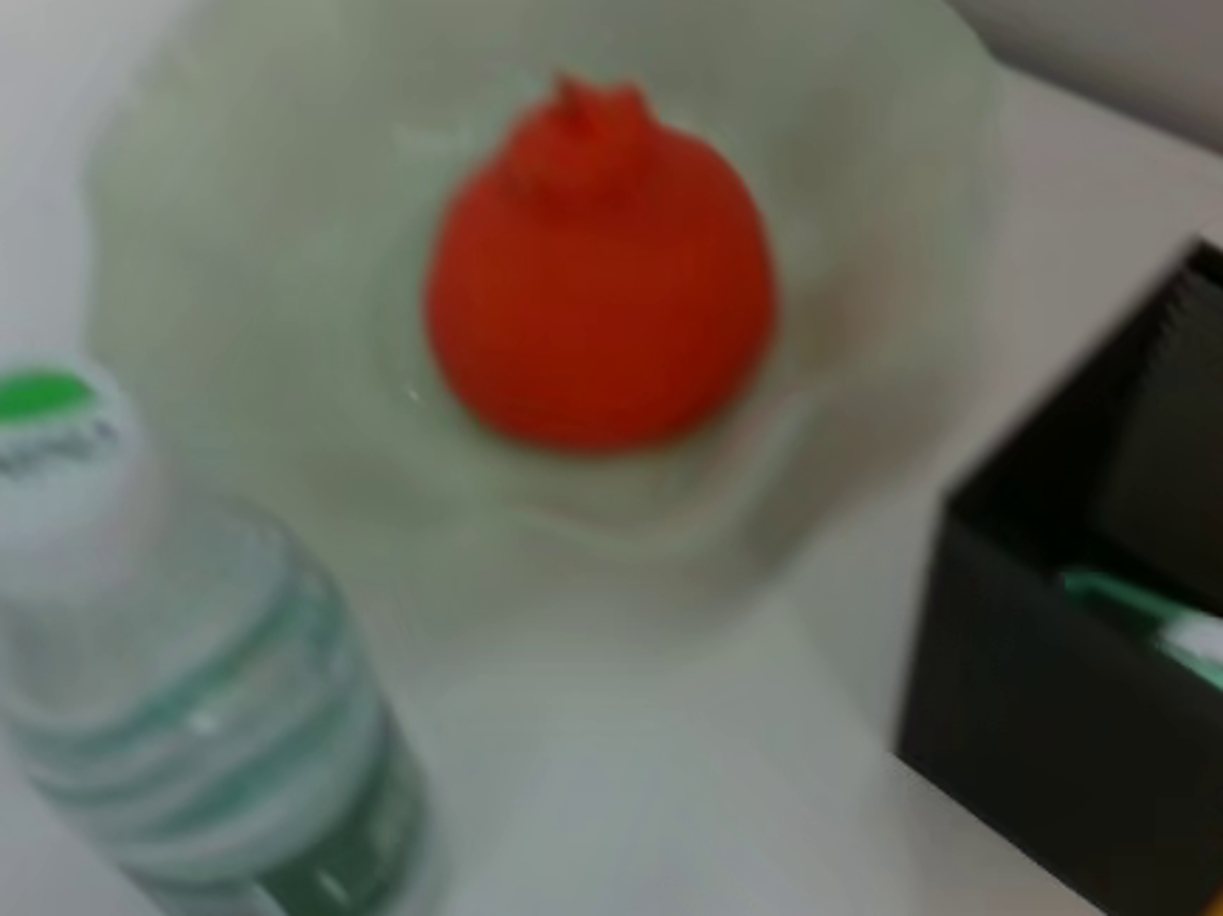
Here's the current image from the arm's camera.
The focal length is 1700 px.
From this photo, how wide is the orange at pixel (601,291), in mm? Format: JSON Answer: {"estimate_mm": 79}
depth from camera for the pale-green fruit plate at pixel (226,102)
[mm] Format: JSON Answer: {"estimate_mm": 455}
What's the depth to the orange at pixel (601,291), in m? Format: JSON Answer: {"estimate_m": 0.369}
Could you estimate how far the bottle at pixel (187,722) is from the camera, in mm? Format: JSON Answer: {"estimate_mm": 261}
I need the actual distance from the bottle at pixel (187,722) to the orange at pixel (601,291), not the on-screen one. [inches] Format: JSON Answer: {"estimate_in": 6.0}
